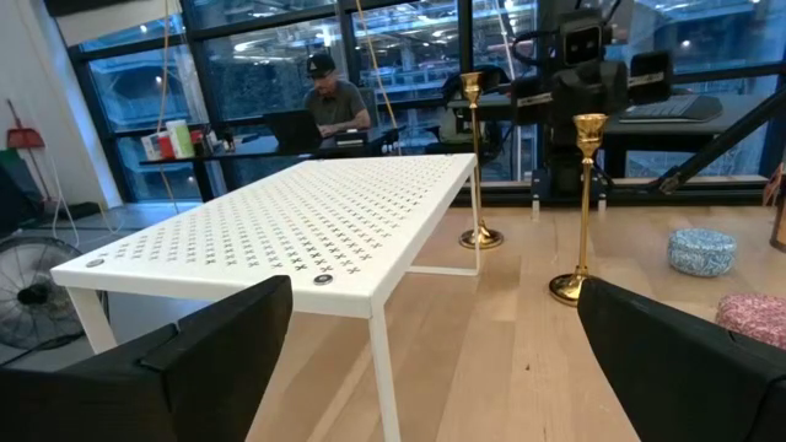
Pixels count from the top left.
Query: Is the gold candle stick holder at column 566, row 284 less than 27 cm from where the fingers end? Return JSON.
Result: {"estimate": false}
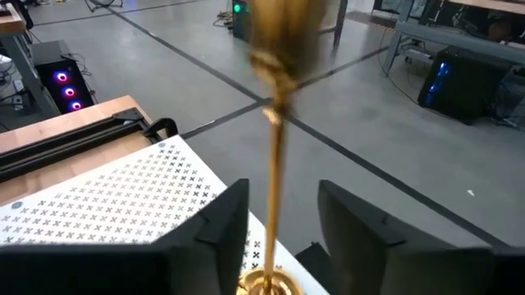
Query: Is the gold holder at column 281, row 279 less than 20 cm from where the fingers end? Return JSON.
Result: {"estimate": true}
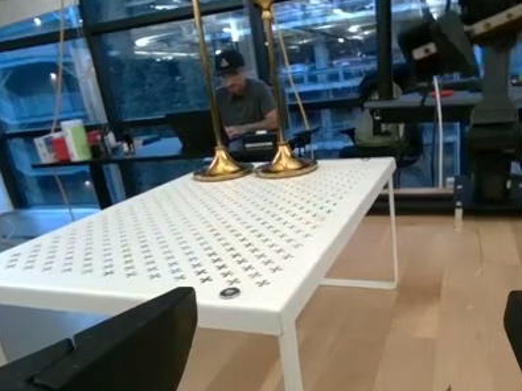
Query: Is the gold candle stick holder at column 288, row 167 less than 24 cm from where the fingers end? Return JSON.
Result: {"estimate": false}
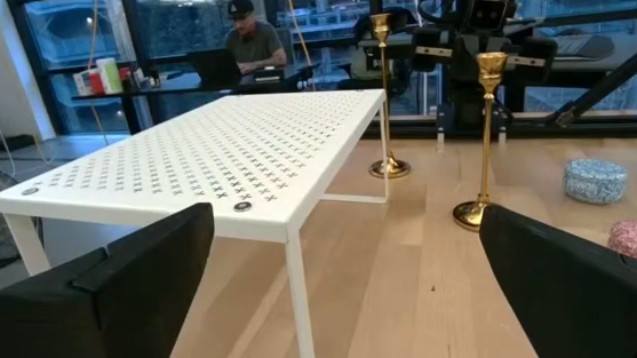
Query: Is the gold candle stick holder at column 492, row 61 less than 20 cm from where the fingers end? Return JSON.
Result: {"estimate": false}
